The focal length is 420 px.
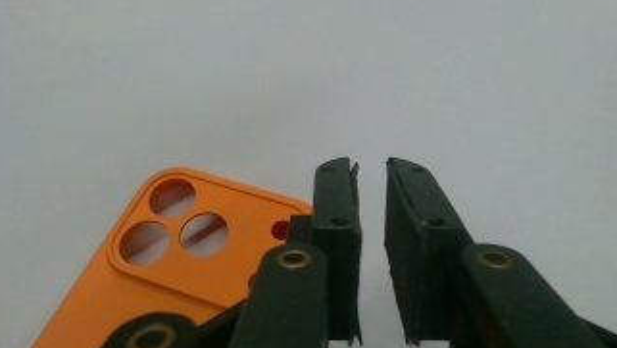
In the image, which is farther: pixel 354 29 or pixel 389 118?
pixel 354 29

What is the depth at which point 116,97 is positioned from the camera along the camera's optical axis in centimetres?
20.7

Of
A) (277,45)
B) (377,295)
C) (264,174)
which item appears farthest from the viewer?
(277,45)

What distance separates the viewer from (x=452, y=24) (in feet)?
0.77

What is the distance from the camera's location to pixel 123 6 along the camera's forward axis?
24.6 centimetres

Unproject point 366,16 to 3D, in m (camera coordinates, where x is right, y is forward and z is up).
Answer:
(0.033, 0.239, 0.091)

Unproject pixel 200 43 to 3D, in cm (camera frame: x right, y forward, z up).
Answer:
(-5.8, 22.8, 7.1)

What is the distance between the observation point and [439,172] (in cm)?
17.9

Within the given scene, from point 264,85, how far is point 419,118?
7.8 centimetres

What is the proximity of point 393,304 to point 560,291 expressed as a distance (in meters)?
0.06

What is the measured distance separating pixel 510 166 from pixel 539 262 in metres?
0.04

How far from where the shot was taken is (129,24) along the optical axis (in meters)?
0.24

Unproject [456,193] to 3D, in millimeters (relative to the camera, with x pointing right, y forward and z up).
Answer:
(62, 173, -8)

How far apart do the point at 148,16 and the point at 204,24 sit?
3.4 centimetres

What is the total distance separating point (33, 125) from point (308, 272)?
7.39 inches

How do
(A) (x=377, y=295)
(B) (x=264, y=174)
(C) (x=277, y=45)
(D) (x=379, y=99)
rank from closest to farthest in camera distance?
(A) (x=377, y=295) < (B) (x=264, y=174) < (D) (x=379, y=99) < (C) (x=277, y=45)

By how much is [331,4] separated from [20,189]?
0.18 metres

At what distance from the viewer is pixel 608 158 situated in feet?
0.59

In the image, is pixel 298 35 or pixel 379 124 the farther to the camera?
pixel 298 35

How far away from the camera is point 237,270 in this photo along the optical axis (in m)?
0.14

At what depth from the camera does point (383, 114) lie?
198 millimetres

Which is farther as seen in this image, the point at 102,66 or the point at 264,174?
the point at 102,66

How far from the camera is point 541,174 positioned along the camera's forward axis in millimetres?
177
